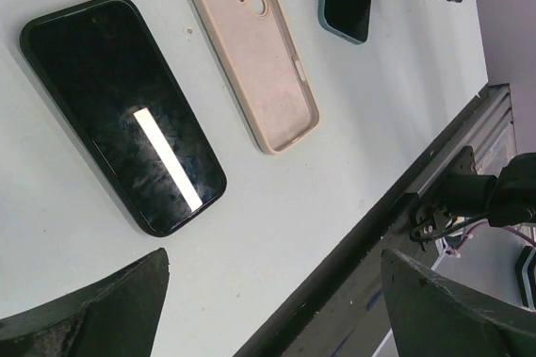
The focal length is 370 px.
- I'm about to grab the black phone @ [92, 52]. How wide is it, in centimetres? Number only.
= 7.6
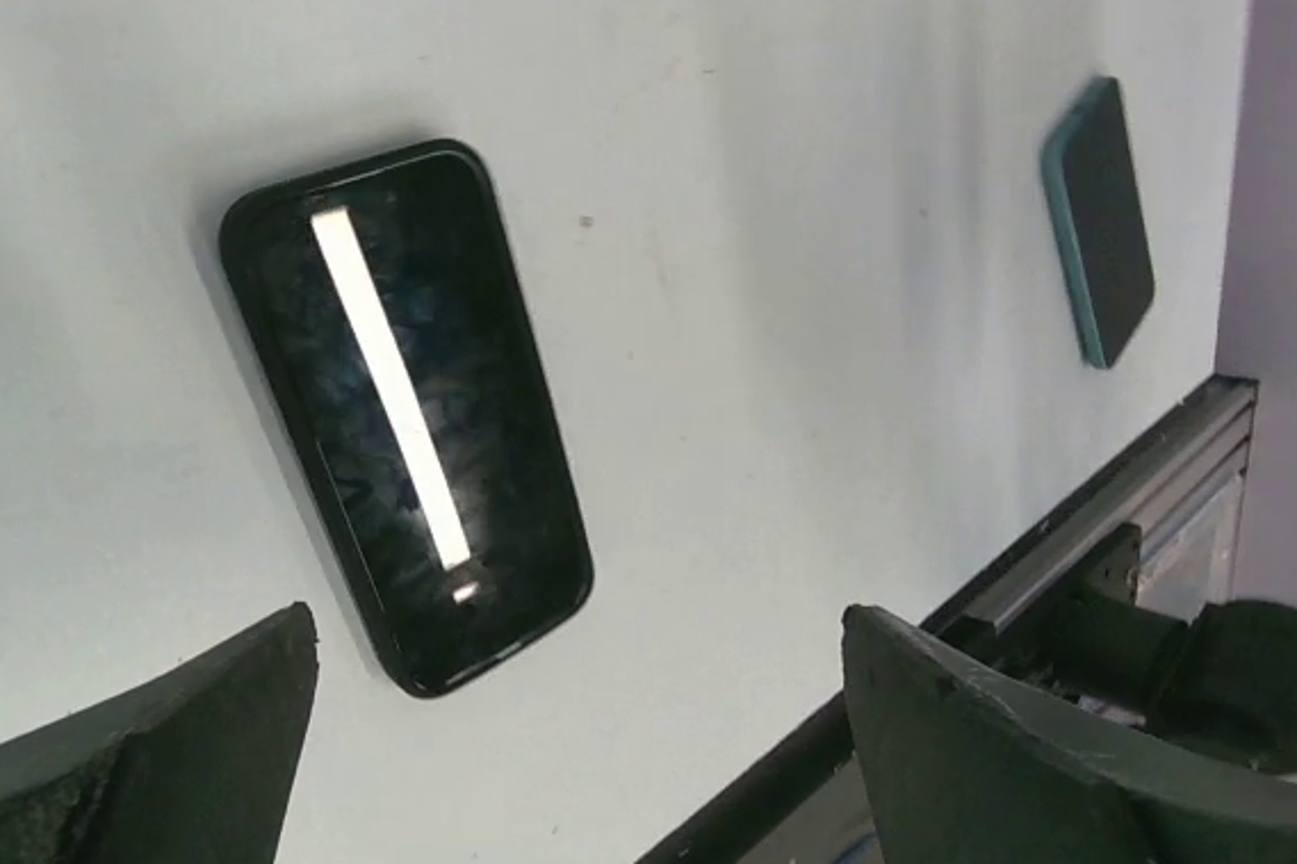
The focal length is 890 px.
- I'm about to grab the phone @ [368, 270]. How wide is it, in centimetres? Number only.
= 7.6
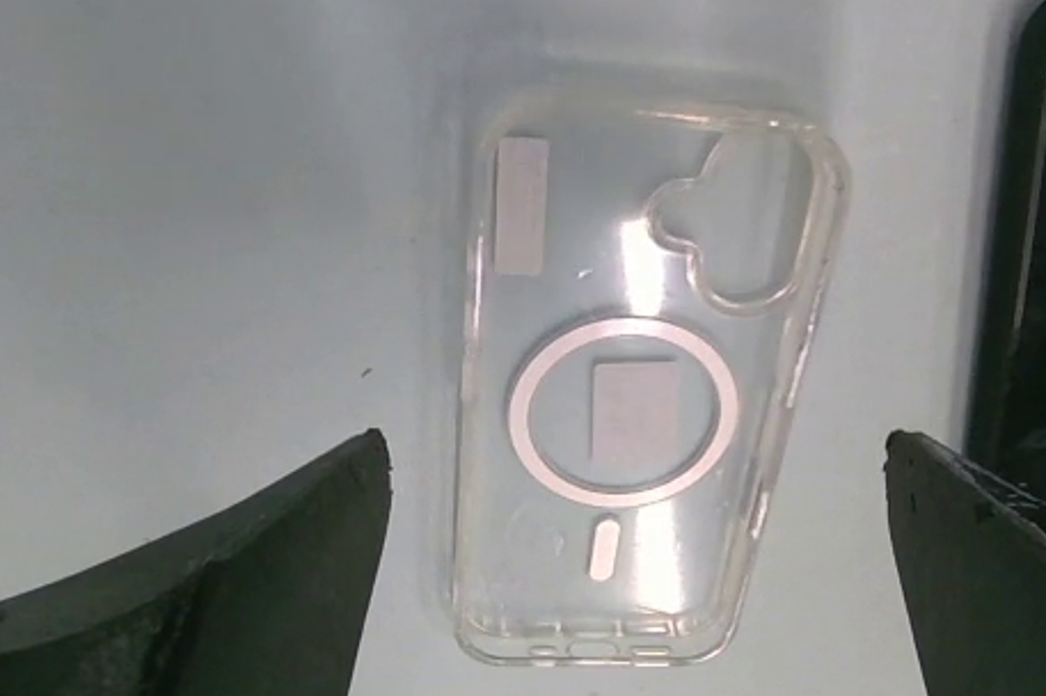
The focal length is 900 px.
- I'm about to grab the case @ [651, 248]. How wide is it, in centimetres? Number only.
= 7.9
